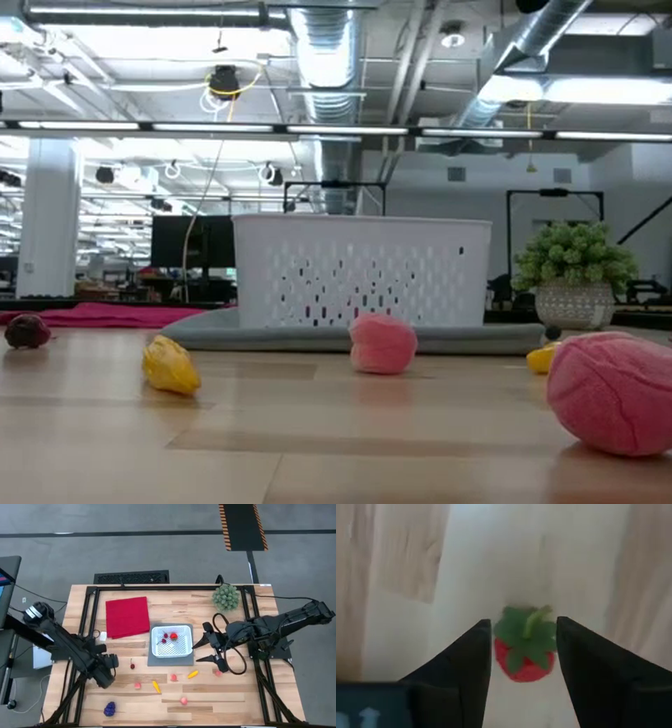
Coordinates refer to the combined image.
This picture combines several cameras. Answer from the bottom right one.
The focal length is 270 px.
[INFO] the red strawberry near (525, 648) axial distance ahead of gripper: 2cm
